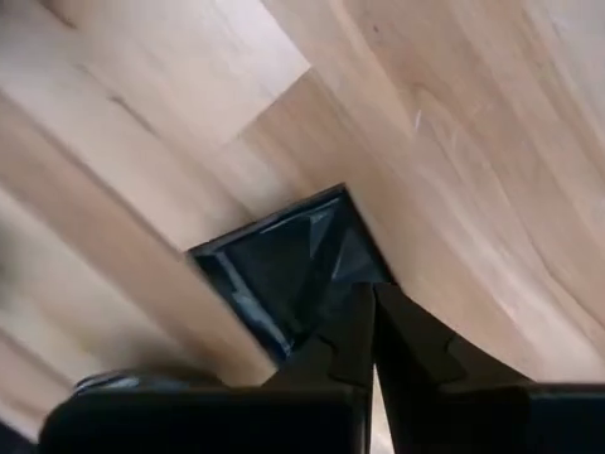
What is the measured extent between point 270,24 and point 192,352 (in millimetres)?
155

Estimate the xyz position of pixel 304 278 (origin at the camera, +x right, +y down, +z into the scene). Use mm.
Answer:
(1, 19, 152)

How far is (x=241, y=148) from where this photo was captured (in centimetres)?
13.9

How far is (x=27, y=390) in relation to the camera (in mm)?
262

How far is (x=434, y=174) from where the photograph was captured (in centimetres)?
12.3

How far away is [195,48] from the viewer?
125 mm

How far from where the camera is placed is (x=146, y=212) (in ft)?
0.538

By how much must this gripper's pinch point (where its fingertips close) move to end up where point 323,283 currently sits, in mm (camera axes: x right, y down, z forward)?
(-12, 2, 43)

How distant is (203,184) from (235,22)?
56 mm

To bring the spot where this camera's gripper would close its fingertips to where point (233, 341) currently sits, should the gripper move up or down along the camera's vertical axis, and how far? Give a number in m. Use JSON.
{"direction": "down", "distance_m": 0.034}

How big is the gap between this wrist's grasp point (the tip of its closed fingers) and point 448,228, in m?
0.040

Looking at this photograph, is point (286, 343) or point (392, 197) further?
point (286, 343)

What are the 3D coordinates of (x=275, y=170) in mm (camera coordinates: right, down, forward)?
(-9, -19, 139)

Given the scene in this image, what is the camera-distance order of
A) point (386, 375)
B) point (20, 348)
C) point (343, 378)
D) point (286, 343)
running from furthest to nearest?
point (20, 348) > point (286, 343) > point (386, 375) > point (343, 378)

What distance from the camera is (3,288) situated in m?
0.214

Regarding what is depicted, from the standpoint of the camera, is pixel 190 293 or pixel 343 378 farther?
pixel 190 293

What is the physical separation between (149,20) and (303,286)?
0.100 meters

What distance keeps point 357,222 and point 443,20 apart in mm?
65

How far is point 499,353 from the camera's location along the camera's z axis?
0.151 metres

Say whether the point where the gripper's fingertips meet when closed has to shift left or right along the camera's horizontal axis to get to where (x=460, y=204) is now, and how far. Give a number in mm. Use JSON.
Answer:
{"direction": "right", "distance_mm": 30}

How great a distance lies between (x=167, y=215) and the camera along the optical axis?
0.531 feet

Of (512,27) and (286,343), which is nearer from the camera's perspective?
(512,27)

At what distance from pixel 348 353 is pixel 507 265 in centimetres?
9.0

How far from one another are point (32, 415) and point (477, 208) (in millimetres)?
305

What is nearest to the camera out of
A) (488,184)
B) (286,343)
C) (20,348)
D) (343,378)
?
(343,378)

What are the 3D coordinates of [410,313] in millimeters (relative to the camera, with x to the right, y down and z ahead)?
(22, 18, 82)

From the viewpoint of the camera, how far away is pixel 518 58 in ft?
0.331
